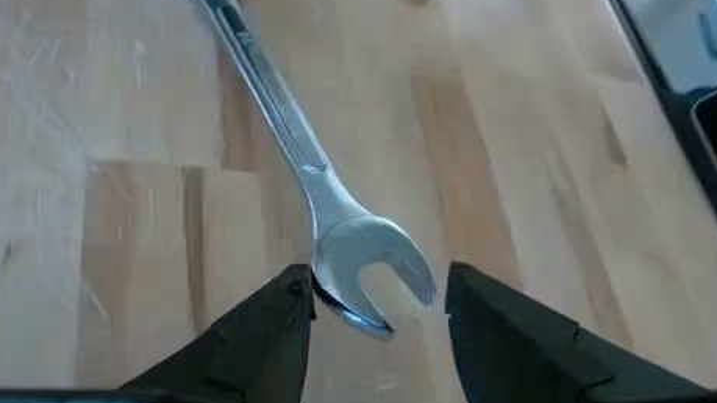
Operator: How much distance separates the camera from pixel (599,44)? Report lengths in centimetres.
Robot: 27.2 centimetres
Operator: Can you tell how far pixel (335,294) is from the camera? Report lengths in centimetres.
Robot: 12.9 centimetres
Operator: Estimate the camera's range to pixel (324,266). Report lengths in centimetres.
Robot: 13.2 centimetres
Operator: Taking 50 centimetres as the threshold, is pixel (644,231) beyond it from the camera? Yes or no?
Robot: No
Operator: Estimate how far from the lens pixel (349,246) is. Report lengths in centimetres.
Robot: 13.7 centimetres
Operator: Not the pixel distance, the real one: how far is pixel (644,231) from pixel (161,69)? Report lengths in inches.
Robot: 7.7 inches
